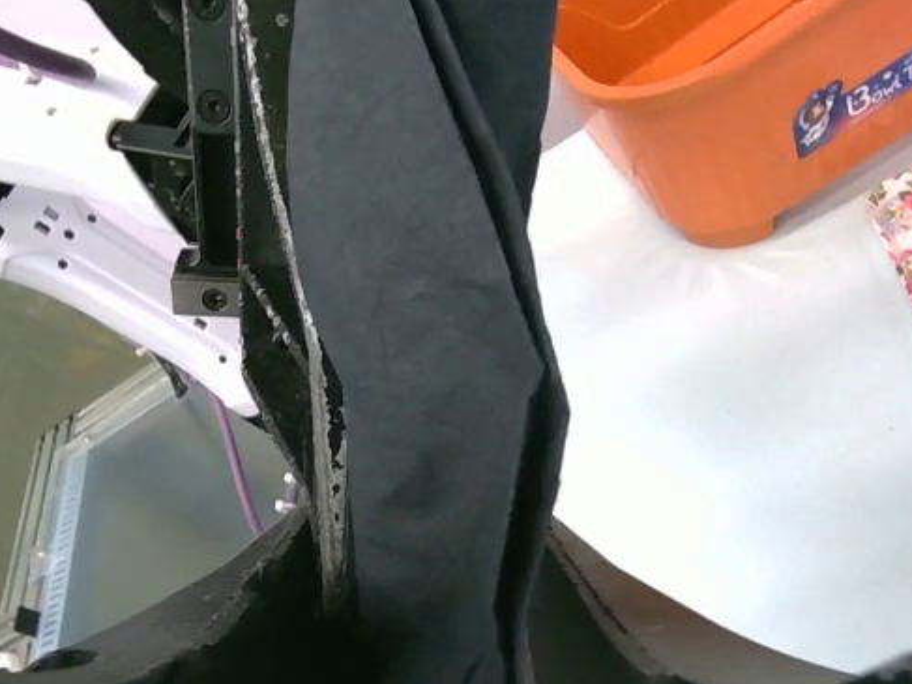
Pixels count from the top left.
hand lateral shift for the orange basket at column 735, row 96: right 7 inches
forward gap from the jaw tips along the gripper's axis to the orange basket at column 735, row 96: 13 inches
